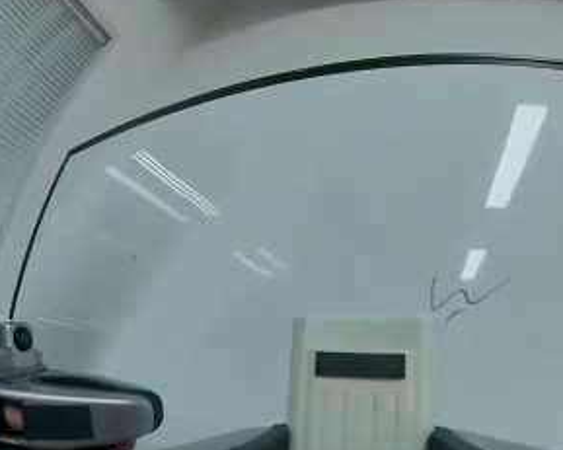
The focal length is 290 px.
which one is more distant point x=149, y=310 or point x=431, y=201
=> Point x=149, y=310.
which one is more distant point x=316, y=439 or point x=526, y=117
=> Point x=526, y=117.
which one is more distant the whiteboard @ x=413, y=215 or point x=324, y=86
=> Point x=324, y=86.
which one is more distant point x=456, y=209 or point x=464, y=400
=> Point x=456, y=209.
Distance, point x=324, y=86 to the whiteboard @ x=413, y=215?
=> 22.3 cm.
